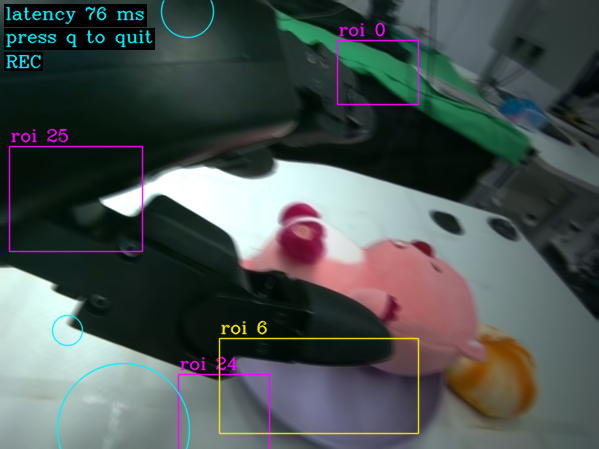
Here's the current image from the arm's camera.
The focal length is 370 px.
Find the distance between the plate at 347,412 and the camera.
Roughly 28.1 centimetres

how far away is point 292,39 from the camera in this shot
Roughly 11.2 centimetres

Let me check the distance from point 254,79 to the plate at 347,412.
Roughly 27.2 centimetres

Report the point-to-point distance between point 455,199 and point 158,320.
Roughly 101.6 centimetres

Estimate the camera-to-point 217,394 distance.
Roughly 25.9 centimetres

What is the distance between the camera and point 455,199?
Roughly 99.7 centimetres

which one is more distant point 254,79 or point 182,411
Point 182,411

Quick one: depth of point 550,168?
Roughly 97.6 centimetres

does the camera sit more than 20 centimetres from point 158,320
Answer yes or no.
No

